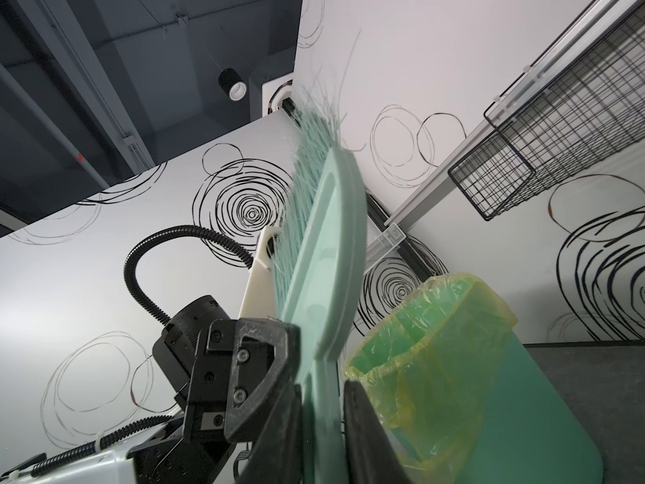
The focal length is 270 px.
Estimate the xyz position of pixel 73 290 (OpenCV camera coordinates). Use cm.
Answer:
(-58.2, 10.6, 62.9)

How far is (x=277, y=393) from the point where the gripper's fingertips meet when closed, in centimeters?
4.7

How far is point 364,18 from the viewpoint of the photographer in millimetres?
586

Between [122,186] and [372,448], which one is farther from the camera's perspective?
[122,186]

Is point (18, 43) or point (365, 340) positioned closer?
point (365, 340)

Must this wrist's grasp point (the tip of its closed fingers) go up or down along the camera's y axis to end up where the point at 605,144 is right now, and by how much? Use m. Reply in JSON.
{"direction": "up", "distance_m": 0.178}

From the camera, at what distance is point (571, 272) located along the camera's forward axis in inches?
20.62

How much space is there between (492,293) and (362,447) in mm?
384

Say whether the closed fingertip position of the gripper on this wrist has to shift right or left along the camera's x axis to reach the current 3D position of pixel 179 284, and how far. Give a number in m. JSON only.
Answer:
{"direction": "left", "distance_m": 0.360}

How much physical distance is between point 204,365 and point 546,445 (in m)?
0.397

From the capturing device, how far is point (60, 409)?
1.817 ft

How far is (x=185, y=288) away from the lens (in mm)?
680

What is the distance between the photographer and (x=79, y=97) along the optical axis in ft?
6.970

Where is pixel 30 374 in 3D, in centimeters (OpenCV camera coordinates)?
(-61.3, 26.0, 56.4)

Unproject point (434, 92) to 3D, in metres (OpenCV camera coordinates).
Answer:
(0.225, -0.281, 0.545)

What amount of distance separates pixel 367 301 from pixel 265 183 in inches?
17.41

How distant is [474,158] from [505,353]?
13.15 inches

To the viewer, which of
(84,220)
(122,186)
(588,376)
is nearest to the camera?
(588,376)

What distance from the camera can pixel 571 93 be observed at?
1.236 ft

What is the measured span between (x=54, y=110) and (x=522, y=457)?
319.8 centimetres

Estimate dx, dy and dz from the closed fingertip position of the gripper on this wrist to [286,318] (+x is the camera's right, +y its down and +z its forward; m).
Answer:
(-0.019, -0.011, 0.054)

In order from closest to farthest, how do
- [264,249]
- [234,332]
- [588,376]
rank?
[234,332], [264,249], [588,376]

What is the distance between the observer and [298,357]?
0.408ft

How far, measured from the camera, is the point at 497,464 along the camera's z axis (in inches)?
11.69

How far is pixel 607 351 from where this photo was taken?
474 millimetres

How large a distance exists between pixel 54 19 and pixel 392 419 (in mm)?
2591

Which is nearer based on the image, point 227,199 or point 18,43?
point 227,199
